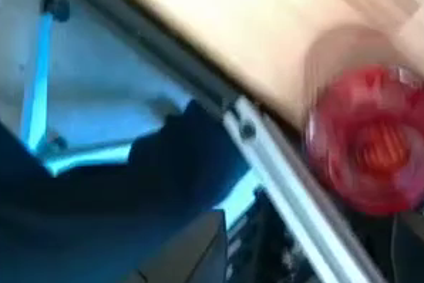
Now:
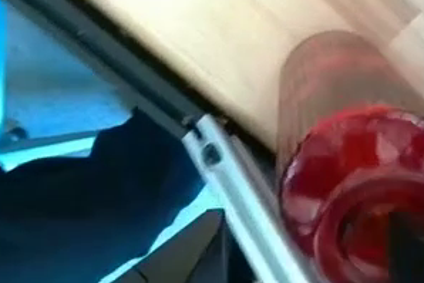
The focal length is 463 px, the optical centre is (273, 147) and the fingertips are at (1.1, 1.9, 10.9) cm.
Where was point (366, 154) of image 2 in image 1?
[369, 100]
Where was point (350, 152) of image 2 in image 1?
[356, 98]
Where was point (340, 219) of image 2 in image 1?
[351, 147]
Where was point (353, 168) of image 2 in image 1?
[357, 105]
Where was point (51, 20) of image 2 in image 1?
[115, 22]
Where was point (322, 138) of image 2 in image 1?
[335, 85]
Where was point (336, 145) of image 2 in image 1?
[345, 90]
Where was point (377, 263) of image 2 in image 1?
[377, 175]
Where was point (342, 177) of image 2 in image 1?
[349, 115]
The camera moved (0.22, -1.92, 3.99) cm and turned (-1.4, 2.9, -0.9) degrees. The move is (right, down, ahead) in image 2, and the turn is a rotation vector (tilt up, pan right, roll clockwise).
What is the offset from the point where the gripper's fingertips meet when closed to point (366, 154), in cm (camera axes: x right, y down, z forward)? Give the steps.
Same point in image 1: (369, 100)
Lens distortion: small
With the camera's turn undone = (369, 100) rotated by (1.4, -2.9, 0.9) degrees = (346, 90)
Disparity in y = 90 - 154 = -64 px
Pixels from centre = 90 - 147 = -57 px
Depth = (focal length * move down - pixels from centre * move ahead) / disparity = (463 * (-1.92) - (-57) * 3.99) / (-64) = (-888.96 - (-227.43)) / (-64) = -661.53 / (-64) = 10.3 cm
Right of the camera = (x - centre x) * depth / focal length = (366 - 273) * 10.3 / 463 = 2.1 cm
Down from the camera = (y - centre y) * depth / focal length = (154 - 147) * 10.3 / 463 = 0.2 cm
Offset = (right, down, depth) - fingertips = (2.1, 0.2, 10.3) - (1.1, 1.9, 10.9) = (1.0, -1.7, -0.6) cm
Between the fingers? no
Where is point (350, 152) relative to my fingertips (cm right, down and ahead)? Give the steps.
Same point in image 1: (356, 98)
Lens distortion: small
With the camera's turn undone = (356, 98) rotated by (1.4, -2.9, 0.9) degrees = (333, 88)
Disparity in y = 88 - 152 = -64 px
Pixels from centre = 88 - 147 = -59 px
Depth = (focal length * move down - pixels from centre * move ahead) / disparity = (463 * (-1.92) - (-59) * 3.99) / (-64) = (-888.96 - (-235.41)) / (-64) = -653.55 / (-64) = 10.2 cm
Right of the camera = (x - centre x) * depth / focal length = (350 - 273) * 10.2 / 463 = 1.7 cm
Down from the camera = (y - centre y) * depth / focal length = (152 - 147) * 10.2 / 463 = 0.1 cm
Offset = (right, down, depth) - fingertips = (1.7, 0.1, 10.2) - (1.1, 1.9, 10.9) = (0.6, -1.8, -0.7) cm
Between the fingers? no
